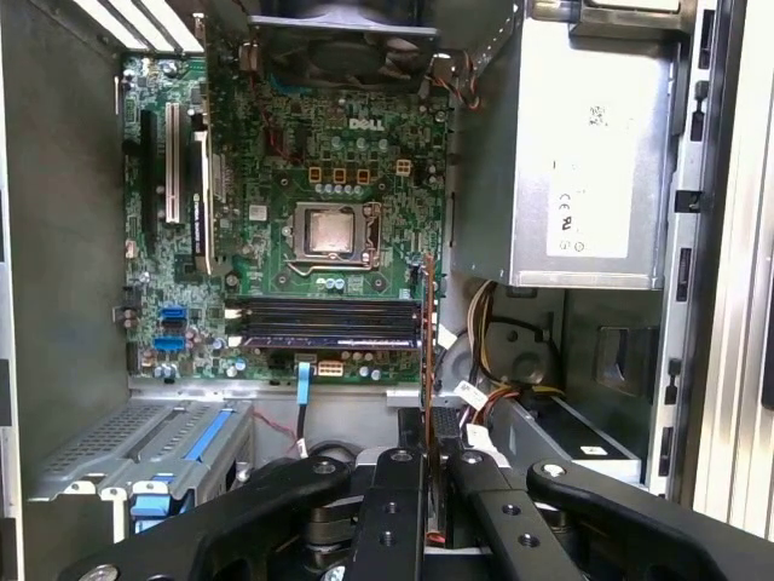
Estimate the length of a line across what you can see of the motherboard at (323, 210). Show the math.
Physical size ≈ 24.3 cm
Edge pixels: (126, 206), (443, 214)
Size in pixels = √((443 − 126)² + (214 − 206)²) = 317 px
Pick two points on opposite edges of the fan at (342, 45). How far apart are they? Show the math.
Physical size ≈ 9.1 cm
Edge pixels: (261, 45), (434, 45)
Size in pixels = 434 − 261 = 173 px
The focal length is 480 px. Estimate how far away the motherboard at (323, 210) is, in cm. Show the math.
Distance = focal length × physical size ÷ size in pixels = 480 × 24.3 ÷ 317 = 36.8 cm
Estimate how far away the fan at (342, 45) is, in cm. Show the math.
Distance = focal length × physical size ÷ size in pixels = 480 × 9.1 ÷ 173 = 25.2 cm
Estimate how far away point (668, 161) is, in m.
0.238
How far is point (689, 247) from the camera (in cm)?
23.5
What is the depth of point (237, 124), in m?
0.344
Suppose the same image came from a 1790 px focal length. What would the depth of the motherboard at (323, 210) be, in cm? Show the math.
Distance = focal length × physical size ÷ size in pixels = 1790 × 24.3 ÷ 317 = 137.2 cm
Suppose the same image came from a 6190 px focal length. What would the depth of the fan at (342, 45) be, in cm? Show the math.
Distance = focal length × physical size ÷ size in pixels = 6190 × 9.1 ÷ 173 = 325.6 cm
